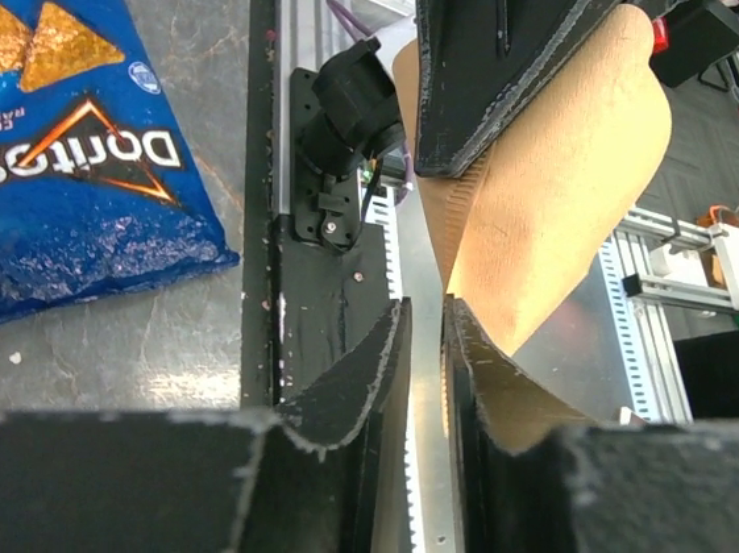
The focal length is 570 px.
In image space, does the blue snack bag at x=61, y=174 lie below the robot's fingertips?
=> no
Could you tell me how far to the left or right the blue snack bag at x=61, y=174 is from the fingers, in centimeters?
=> left 26 centimeters
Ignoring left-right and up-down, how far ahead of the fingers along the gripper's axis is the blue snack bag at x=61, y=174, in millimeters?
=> 204 millimeters
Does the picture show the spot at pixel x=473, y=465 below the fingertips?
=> yes
